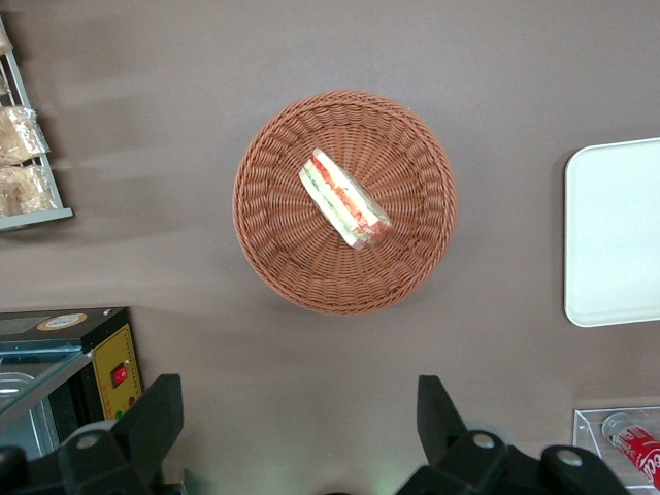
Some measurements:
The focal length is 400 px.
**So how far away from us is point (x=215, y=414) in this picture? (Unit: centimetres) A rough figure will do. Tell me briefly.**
The z-distance from the camera to point (x=215, y=414) is 66 cm.

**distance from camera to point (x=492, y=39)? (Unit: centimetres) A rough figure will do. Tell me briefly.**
Looking through the camera, point (x=492, y=39) is about 52 cm away.

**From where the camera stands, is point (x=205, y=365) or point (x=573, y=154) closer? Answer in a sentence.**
Of point (x=205, y=365) and point (x=573, y=154), the lower depth value goes to point (x=573, y=154).

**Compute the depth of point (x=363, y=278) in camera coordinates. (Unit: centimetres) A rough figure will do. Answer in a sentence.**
From the look of it, point (x=363, y=278) is 58 cm from the camera.

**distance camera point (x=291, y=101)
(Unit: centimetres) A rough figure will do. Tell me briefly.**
Point (x=291, y=101) is at a depth of 55 cm.

